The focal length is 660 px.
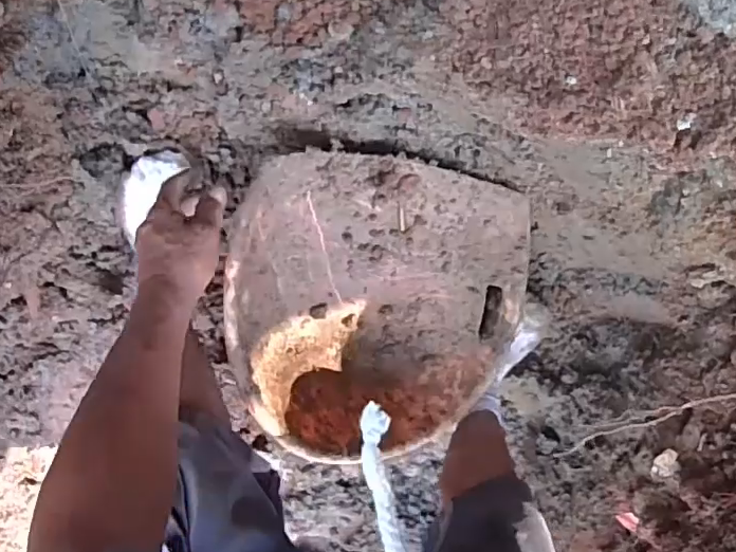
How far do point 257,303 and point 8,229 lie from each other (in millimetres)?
330

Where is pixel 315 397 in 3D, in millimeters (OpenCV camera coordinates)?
(-76, 173, 924)

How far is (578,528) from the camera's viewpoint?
93.7 centimetres

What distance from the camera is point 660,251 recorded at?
0.73m

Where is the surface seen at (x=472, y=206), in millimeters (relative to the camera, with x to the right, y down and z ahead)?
(135, -90, 842)

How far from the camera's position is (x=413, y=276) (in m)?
0.92

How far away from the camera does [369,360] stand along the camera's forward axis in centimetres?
97.8

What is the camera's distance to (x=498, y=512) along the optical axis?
720 millimetres

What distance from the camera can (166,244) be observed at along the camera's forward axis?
0.48 m

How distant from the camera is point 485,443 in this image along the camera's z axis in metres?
0.88

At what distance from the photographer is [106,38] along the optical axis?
0.63 meters

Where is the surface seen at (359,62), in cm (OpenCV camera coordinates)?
(-1.3, -23.0, 68.1)

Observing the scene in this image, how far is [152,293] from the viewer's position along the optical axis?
1.504 ft
